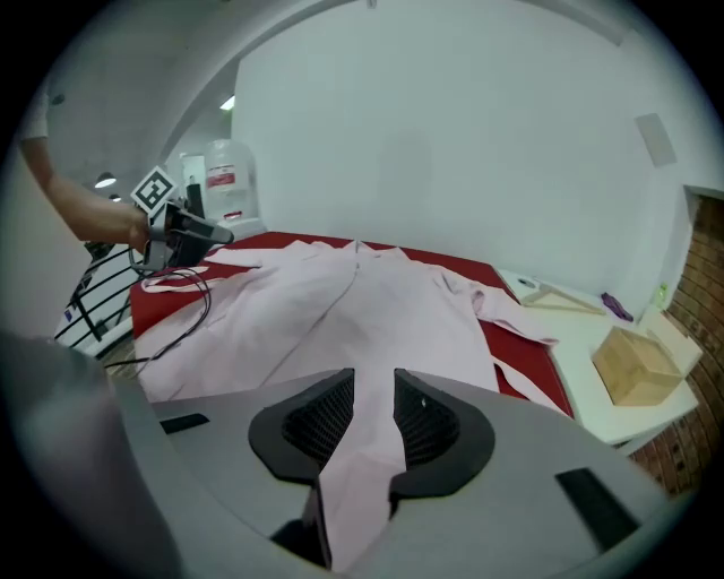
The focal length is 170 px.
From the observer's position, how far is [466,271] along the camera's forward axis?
0.50 meters

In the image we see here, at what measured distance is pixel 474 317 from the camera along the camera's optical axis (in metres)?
0.26

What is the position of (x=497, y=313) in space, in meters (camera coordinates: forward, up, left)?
(0.281, -0.051, -0.245)

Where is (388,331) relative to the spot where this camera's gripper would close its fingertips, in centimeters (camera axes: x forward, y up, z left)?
(13.8, -1.2, -3.6)

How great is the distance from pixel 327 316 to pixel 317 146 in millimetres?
797

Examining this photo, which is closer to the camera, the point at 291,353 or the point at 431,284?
the point at 291,353

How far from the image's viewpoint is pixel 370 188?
0.64 m

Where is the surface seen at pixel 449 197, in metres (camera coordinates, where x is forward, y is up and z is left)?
(0.553, 0.331, -0.296)

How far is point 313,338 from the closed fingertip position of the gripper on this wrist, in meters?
0.14

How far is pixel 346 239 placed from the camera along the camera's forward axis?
772 millimetres

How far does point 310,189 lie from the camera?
739 millimetres

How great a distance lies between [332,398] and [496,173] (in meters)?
0.75

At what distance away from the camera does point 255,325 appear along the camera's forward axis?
0.782 ft

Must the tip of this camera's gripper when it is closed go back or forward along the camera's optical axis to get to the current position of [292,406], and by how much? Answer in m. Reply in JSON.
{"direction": "back", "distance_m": 0.049}

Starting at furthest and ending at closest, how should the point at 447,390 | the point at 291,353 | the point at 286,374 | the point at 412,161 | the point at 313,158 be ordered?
the point at 313,158 → the point at 412,161 → the point at 291,353 → the point at 286,374 → the point at 447,390

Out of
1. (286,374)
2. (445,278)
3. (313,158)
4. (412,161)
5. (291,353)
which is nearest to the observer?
(286,374)

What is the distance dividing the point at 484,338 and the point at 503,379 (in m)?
0.07

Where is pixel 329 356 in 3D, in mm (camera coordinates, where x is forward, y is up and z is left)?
(205, -88, 50)

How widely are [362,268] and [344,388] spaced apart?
0.37 meters

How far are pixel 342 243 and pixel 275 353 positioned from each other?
57.9cm

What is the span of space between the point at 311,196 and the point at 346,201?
198mm

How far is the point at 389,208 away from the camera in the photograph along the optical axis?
0.65m

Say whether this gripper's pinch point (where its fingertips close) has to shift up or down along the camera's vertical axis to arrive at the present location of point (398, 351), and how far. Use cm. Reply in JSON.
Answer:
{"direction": "down", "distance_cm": 3.1}

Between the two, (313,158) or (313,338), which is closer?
(313,338)

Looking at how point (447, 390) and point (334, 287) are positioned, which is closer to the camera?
point (447, 390)

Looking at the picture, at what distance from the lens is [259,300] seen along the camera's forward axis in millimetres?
294

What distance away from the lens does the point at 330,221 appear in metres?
0.77
